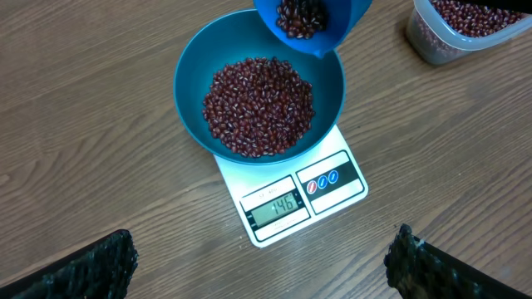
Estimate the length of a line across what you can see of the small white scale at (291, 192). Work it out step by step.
Actual span ≈ 15.4 cm
Opposite edges: (234, 204), (351, 152)
Apparent span = sqrt((351 - 234)^2 + (204 - 152)^2) = 128 px
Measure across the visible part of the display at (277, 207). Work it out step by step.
Actual span ≈ 5.2 cm
Opposite edges: (254, 219), (294, 199)
Apparent span = sqrt((294 - 254)^2 + (219 - 199)^2) = 45 px
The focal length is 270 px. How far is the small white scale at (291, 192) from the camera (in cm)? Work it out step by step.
Depth = focal length * actual span / apparent span = 270 * 15.4 / 128 = 32.5 cm
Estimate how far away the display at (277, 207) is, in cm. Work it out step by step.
Depth = focal length * actual span / apparent span = 270 * 5.2 / 45 = 31.2 cm
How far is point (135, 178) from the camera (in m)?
0.343
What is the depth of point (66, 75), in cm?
38.2
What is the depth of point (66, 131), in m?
0.360
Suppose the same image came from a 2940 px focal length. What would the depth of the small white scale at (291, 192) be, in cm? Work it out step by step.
Depth = focal length * actual span / apparent span = 2940 * 15.4 / 128 = 353.7 cm
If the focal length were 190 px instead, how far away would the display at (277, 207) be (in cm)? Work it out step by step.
Depth = focal length * actual span / apparent span = 190 * 5.2 / 45 = 22.0 cm
